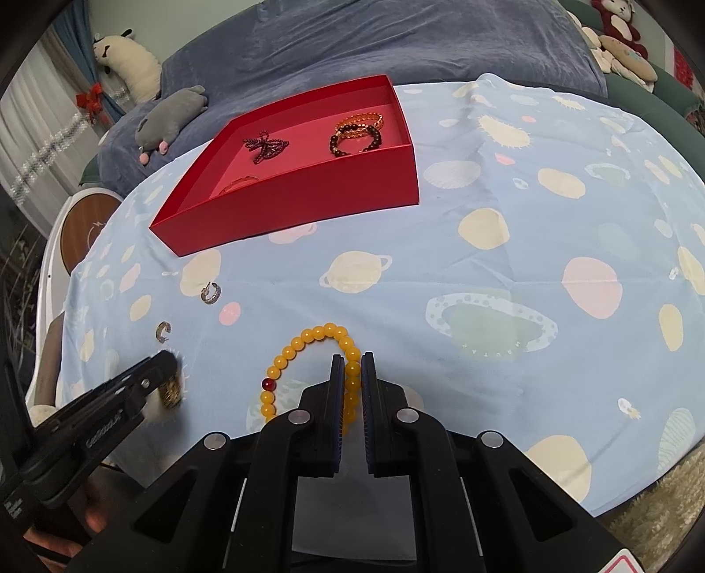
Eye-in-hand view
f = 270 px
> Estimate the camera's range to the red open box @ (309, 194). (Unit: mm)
around 179 millimetres
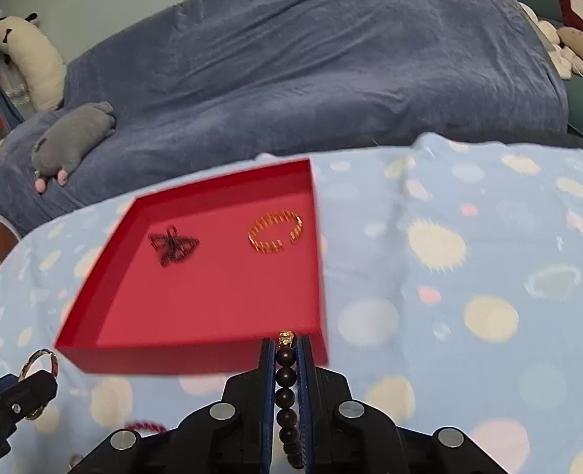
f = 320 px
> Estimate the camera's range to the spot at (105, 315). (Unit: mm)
around 297 millimetres
